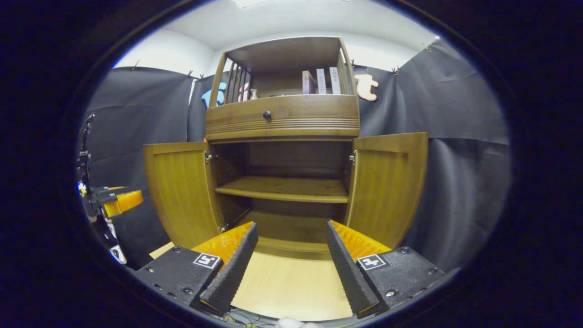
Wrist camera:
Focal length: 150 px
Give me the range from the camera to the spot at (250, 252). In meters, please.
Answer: It's 0.112 meters away.
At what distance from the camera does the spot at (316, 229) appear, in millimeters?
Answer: Roughly 674 millimeters.
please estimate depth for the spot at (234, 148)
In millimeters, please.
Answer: It's roughly 682 millimeters from the lens.
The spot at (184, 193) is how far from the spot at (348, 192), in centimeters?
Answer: Straight line: 55.1 centimeters.
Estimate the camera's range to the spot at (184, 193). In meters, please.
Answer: I'd estimate 0.376 meters.
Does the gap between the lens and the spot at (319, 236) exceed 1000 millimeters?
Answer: No
